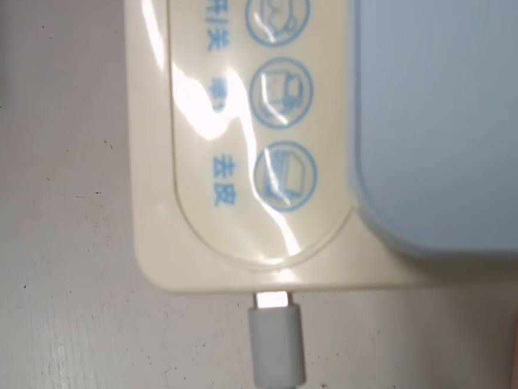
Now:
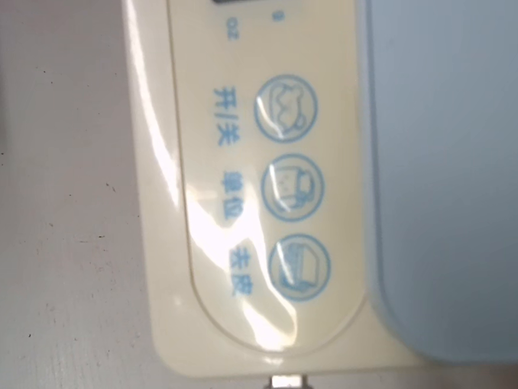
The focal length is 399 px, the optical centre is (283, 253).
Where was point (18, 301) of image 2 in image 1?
[13, 252]
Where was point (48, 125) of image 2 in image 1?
[46, 80]
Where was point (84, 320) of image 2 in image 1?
[79, 274]
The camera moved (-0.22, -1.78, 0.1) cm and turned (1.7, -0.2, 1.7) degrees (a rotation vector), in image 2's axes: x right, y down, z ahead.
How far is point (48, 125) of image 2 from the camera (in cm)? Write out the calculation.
In image 1: (46, 80)
Lens distortion: small, but non-square pixels can throw off triangulation
Estimated depth ≈ 32.9 cm
